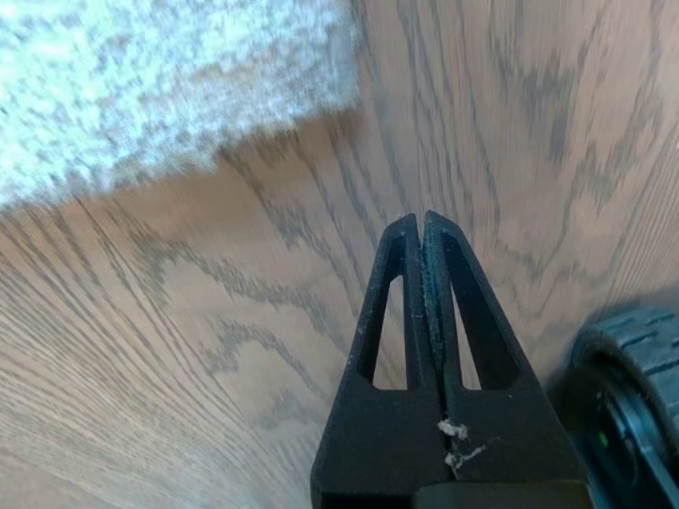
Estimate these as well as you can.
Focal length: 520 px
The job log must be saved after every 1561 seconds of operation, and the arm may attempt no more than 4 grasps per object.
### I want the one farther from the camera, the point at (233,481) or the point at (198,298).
point at (233,481)

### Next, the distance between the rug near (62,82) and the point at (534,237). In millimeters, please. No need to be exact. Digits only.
241

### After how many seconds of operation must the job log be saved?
The job log must be saved after every 1561 seconds of operation.

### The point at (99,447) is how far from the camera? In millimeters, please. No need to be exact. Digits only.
340

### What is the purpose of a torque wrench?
A torque wrench is used to tighten a fastener to a specified torque.

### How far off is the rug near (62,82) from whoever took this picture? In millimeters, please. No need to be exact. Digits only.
144

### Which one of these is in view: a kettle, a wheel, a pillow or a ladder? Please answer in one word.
Wheel

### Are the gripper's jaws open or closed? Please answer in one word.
Closed

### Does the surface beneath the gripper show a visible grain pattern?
Yes, the surface beneath the gripper shows a visible grain pattern.

